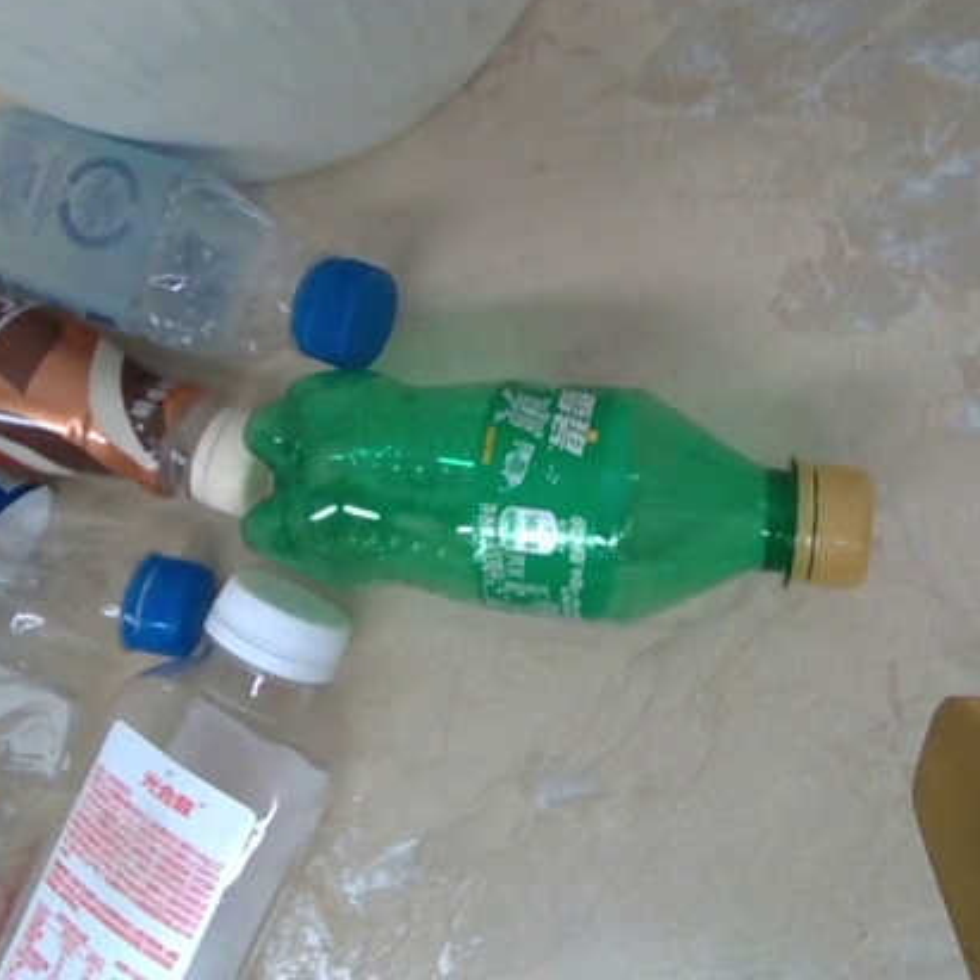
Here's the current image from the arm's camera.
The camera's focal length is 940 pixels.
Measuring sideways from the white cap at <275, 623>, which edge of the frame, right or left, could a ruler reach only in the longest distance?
right
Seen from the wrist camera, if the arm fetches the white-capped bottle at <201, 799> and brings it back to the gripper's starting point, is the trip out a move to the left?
yes
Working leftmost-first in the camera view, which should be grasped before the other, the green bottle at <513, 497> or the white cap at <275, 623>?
the white cap
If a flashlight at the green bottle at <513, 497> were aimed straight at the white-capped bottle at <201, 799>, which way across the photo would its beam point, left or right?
left
